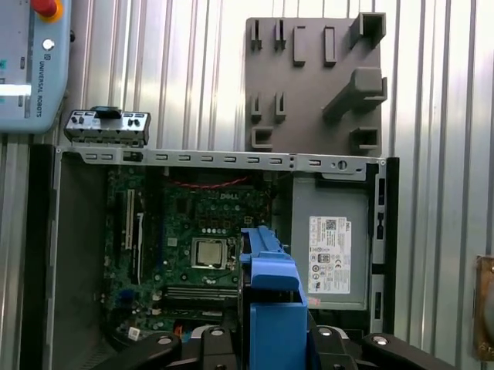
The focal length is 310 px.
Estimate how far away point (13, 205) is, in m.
0.464
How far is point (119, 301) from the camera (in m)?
0.441
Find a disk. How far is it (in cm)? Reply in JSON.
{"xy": [270, 301], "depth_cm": 11.6}
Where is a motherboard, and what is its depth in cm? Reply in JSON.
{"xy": [197, 238], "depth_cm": 44.1}
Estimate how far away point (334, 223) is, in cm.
30.8
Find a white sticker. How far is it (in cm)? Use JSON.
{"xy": [327, 246], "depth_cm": 30.8}
